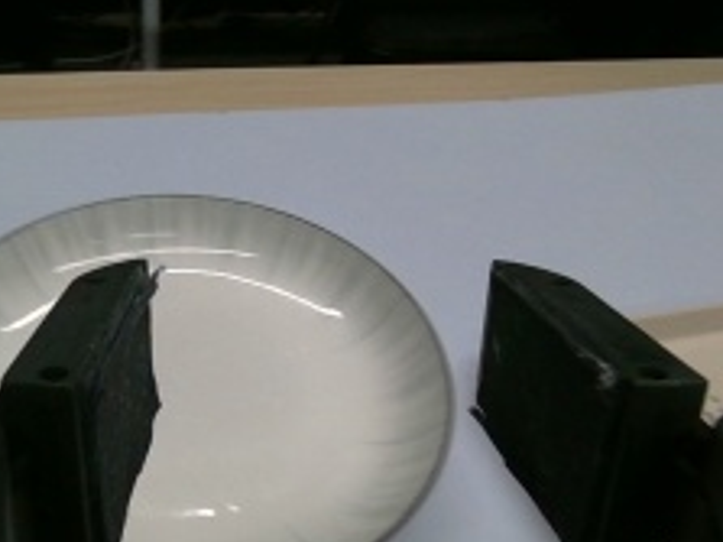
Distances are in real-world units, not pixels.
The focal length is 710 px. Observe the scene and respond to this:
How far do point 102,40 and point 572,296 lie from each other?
185.1cm

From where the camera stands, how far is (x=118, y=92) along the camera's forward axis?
452mm

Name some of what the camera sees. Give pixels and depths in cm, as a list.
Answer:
- plate [283,478]: 23.4 cm

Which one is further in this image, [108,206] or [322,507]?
[108,206]

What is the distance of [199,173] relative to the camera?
365 millimetres

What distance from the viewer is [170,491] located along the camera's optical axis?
0.722ft

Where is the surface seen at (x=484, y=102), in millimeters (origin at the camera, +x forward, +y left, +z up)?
(501, -81, 114)

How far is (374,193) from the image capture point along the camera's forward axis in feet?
1.261

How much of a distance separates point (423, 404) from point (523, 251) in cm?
14.8

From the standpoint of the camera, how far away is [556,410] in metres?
0.089

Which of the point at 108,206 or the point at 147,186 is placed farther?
the point at 147,186

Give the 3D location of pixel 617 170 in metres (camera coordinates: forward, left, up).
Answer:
(0.461, -0.155, 0.061)

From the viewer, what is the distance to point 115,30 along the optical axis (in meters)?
1.743

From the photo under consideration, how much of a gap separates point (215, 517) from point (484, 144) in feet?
1.008

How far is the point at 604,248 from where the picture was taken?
0.388 meters

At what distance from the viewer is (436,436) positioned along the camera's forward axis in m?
0.228

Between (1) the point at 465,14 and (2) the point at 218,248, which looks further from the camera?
(1) the point at 465,14

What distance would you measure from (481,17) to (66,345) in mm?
1318
